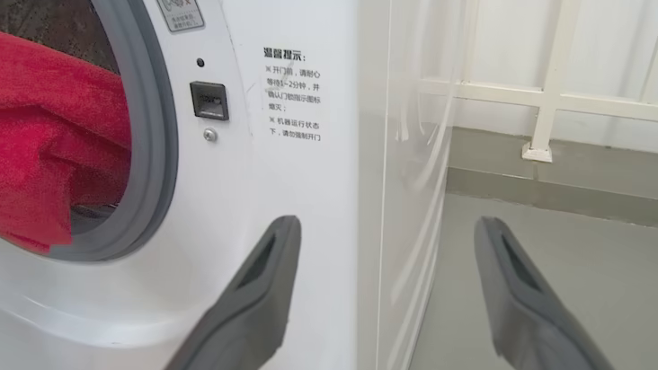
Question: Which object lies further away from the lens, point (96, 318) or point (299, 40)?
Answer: point (96, 318)

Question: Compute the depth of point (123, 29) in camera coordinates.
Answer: 25.7 centimeters

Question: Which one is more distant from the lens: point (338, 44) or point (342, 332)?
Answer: point (342, 332)

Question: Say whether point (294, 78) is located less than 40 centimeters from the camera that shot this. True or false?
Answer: true

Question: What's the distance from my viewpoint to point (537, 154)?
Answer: 101.0 centimeters

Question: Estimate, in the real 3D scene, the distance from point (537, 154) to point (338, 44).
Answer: 95.1 centimeters

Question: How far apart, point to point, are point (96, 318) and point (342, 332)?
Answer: 26.0 centimeters

